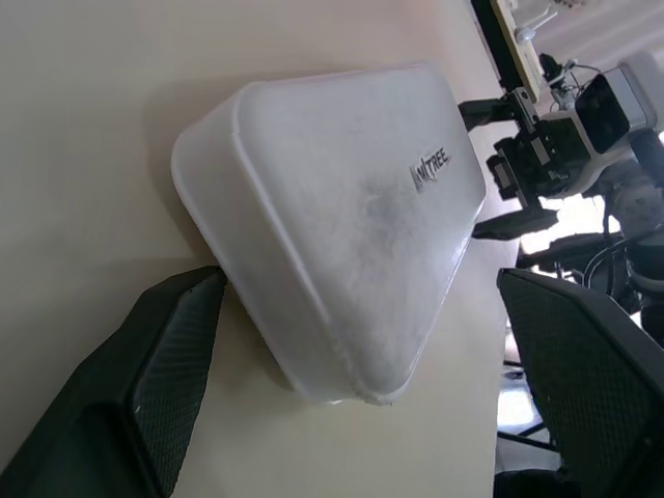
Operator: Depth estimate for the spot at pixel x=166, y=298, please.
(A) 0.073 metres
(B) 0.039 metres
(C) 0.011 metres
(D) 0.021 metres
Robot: (A)
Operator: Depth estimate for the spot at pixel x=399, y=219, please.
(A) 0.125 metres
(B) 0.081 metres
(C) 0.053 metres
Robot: (A)
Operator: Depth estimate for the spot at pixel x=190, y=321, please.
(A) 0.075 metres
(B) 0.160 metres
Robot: (A)
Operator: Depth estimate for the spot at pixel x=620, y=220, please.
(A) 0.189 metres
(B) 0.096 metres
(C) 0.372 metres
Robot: (C)
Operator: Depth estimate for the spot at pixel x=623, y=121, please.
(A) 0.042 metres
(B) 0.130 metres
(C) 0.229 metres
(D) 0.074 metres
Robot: (C)
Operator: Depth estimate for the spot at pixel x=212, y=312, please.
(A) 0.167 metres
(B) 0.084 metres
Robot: (B)
